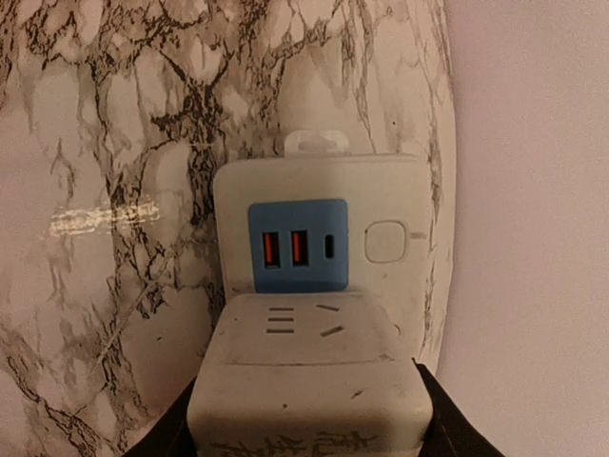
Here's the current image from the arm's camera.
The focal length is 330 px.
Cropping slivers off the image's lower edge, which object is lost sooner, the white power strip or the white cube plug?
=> The white cube plug.
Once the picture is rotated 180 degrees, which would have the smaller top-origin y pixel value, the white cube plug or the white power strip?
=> The white cube plug.
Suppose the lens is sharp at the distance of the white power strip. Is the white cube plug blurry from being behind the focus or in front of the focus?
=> In front of the focus.
